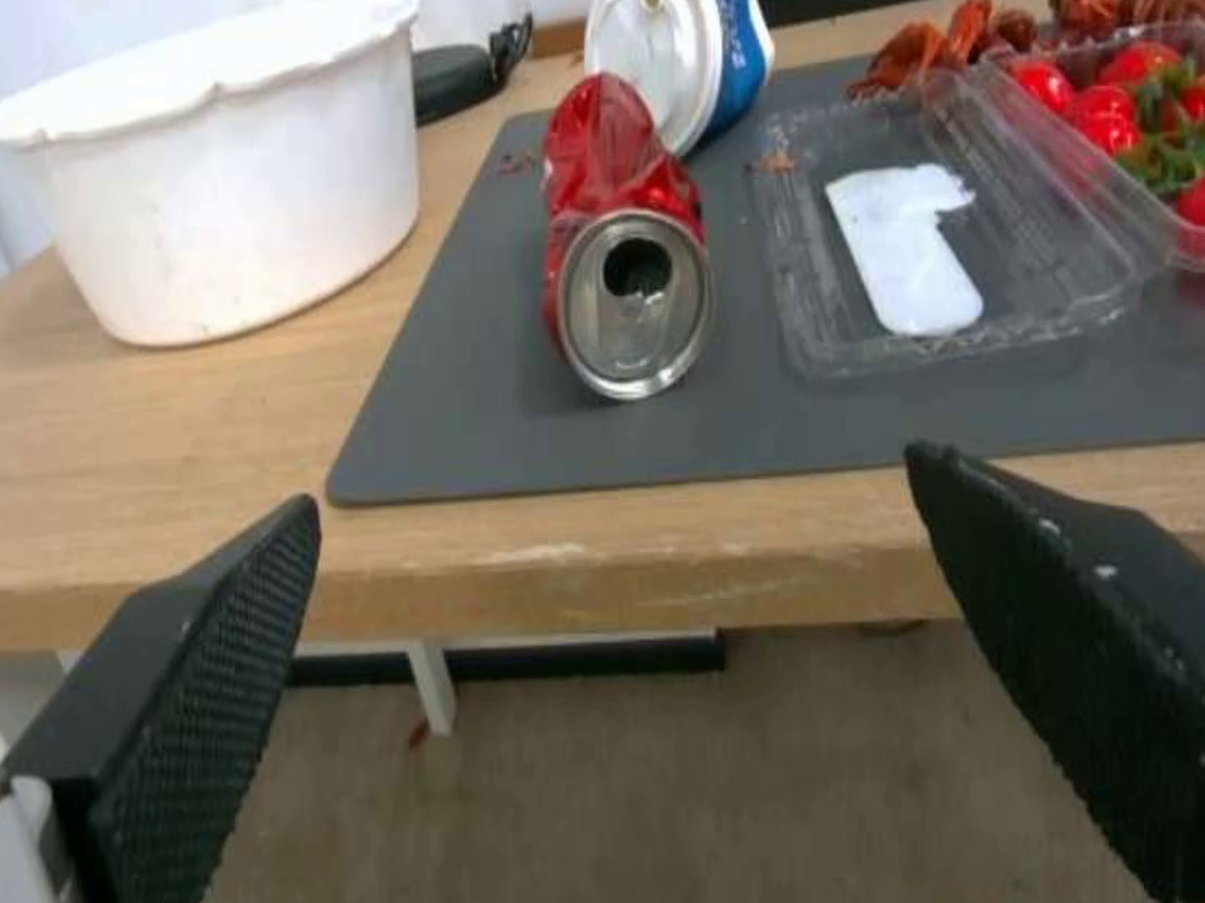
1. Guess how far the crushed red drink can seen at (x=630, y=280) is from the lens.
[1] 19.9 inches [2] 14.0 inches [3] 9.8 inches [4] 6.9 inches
[3] 9.8 inches
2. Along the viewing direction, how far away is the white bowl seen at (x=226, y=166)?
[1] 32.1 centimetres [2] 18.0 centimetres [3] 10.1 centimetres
[1] 32.1 centimetres
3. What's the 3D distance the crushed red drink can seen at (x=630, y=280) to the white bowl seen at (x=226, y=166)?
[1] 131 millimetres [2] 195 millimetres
[2] 195 millimetres
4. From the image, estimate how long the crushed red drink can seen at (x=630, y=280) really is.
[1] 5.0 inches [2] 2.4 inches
[1] 5.0 inches
